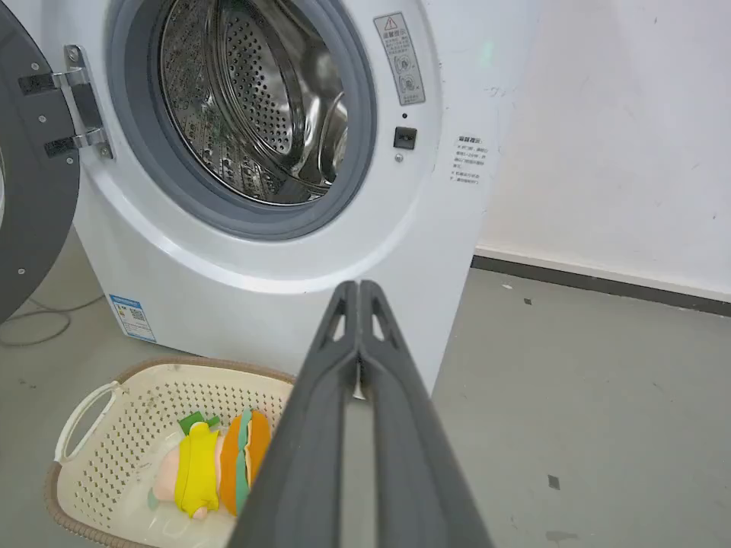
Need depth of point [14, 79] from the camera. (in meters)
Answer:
0.374 meters
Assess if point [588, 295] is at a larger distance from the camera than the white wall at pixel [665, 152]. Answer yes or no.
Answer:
Yes
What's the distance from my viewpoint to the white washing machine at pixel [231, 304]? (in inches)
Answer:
23.2 inches
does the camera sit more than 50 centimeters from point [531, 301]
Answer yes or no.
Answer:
Yes
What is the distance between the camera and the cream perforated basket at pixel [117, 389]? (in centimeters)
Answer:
50.1 centimeters
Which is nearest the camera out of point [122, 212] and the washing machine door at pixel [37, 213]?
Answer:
The washing machine door at pixel [37, 213]
